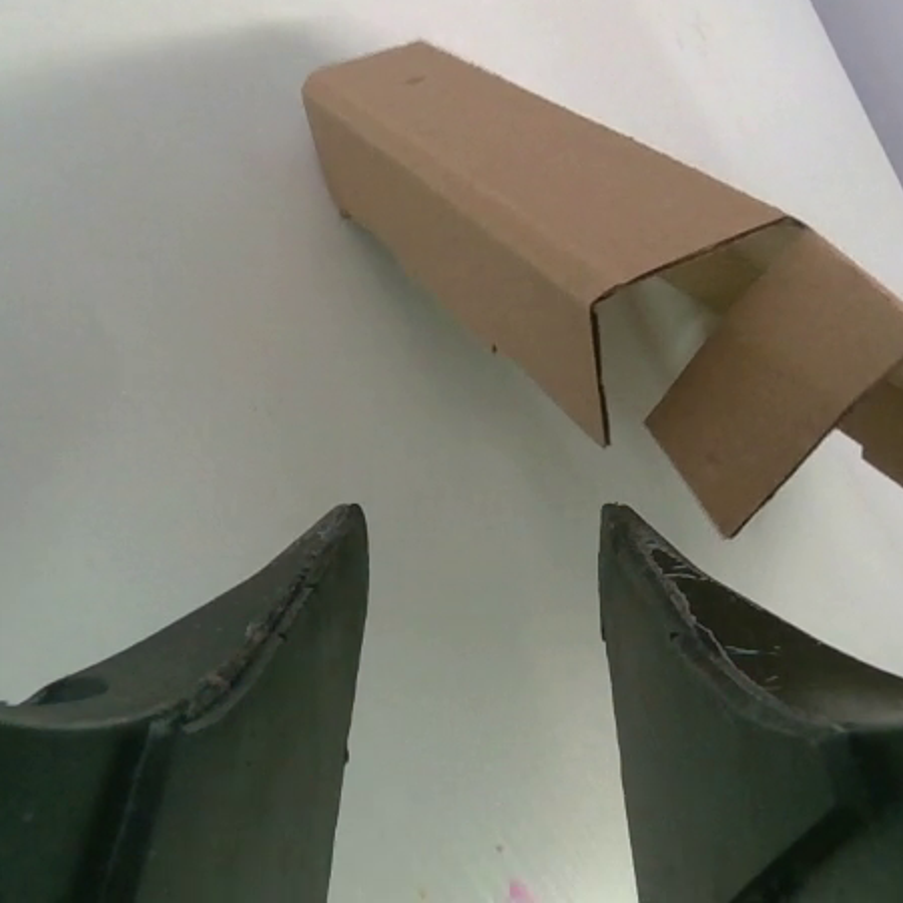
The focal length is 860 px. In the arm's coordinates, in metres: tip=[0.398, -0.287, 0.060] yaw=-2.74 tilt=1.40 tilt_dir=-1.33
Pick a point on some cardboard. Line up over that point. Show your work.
Cardboard: at (530, 209)
Going straight down, the gripper lands at: (311, 590)
Gap right in the picture ≈ 0.002 m
Gap up in the picture ≈ 0.062 m
Picture right, in the arm's axes = (cos(yaw), sin(yaw)) = (cos(-2.74), sin(-2.74)) = (-0.920, -0.391)
Picture up, in the arm's axes = (-sin(yaw), cos(yaw)) = (0.391, -0.920)
Move = gap right * picture right + gap up * picture up = 0.002 * (-0.920, -0.391) + 0.062 * (0.391, -0.920) = (0.022, -0.058) m
New position = tip + move = (0.398, -0.287) + (0.022, -0.058) = (0.420, -0.345) m
Length of the move = sqrt(0.022^2 + (-0.058)^2) = 0.062 m
Lined up before moving (within 0.02 m)? 0.062 >= 0.02, so no
